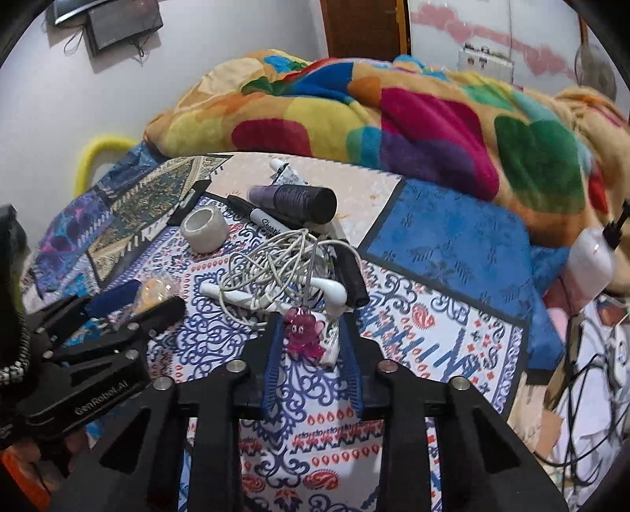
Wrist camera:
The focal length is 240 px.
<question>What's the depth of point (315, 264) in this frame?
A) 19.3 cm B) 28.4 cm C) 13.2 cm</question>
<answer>C) 13.2 cm</answer>
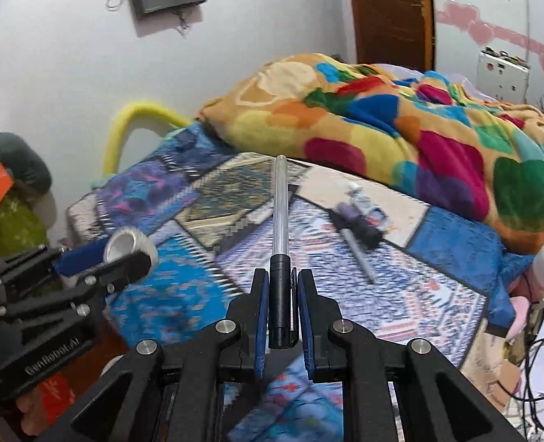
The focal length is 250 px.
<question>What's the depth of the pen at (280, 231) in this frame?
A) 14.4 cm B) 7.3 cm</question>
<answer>A) 14.4 cm</answer>
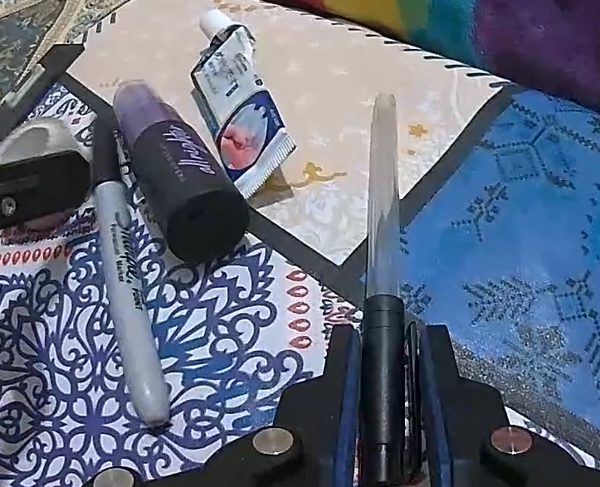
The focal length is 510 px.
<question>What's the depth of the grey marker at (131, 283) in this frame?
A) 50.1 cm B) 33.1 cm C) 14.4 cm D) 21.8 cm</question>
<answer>C) 14.4 cm</answer>
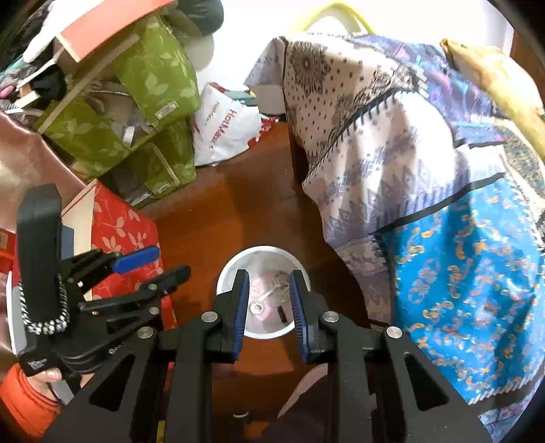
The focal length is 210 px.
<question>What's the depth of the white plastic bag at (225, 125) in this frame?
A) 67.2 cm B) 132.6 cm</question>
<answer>A) 67.2 cm</answer>
